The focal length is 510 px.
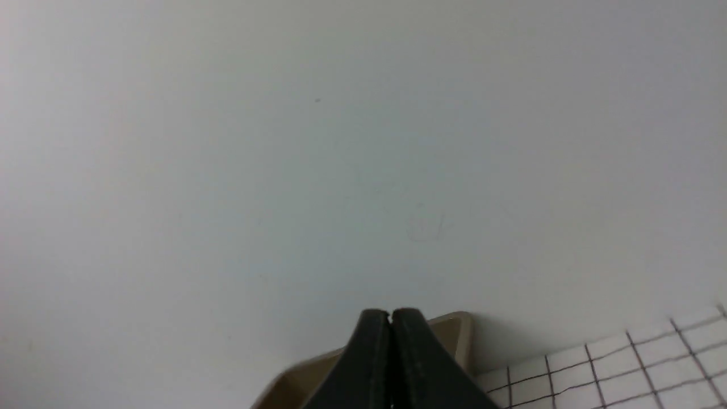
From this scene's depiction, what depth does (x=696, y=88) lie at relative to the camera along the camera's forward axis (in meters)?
0.503

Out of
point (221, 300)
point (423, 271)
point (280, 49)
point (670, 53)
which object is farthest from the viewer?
point (221, 300)

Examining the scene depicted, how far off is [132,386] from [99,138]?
1.328 feet

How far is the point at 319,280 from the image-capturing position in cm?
67.7

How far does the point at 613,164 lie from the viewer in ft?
1.799

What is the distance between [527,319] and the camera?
2.083ft

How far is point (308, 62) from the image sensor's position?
56.9 cm

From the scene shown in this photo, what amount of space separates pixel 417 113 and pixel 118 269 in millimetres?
484

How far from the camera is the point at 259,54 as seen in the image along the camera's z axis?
577mm

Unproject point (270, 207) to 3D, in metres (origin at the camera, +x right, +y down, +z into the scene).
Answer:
(-0.132, -0.008, 0.651)

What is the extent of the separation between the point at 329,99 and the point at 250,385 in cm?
45.1

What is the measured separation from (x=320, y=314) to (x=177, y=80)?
1.133 ft

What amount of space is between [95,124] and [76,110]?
2.9 cm

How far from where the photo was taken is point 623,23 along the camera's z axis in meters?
0.494

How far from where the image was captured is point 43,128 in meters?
0.674

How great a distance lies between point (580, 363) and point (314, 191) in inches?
14.59

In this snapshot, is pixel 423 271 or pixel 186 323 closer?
pixel 423 271

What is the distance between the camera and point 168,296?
73.9 cm

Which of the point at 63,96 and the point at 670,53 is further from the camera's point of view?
the point at 63,96

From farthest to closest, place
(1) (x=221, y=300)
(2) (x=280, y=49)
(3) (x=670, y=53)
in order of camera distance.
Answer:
(1) (x=221, y=300)
(2) (x=280, y=49)
(3) (x=670, y=53)

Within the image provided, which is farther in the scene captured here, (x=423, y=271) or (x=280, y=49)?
(x=423, y=271)

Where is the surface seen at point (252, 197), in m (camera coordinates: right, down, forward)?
(-0.155, -0.020, 0.651)

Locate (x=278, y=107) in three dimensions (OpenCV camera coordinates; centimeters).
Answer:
(-11.1, -12.3, 59.7)
